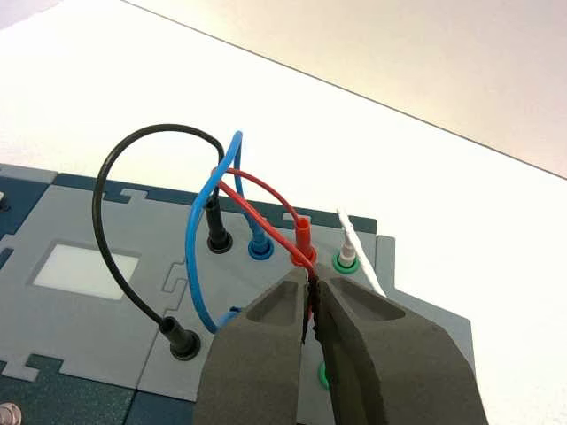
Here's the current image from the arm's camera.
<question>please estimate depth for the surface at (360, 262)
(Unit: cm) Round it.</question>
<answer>About 19 centimeters.</answer>
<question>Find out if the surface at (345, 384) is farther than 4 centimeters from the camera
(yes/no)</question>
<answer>Yes.</answer>
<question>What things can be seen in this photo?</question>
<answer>There are black, blue, red and white wires with plugs, green-ringed sockets, grey and dark interlocking panels, a white surface and dark gripper fingers.</answer>
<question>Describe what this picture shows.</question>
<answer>A dark gripper reaches over a grey board of interlocking panels on a white surface, with black, blue, red and white leads plugged into it.</answer>
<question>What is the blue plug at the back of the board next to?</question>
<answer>It is between a black plug and a red plug.</answer>
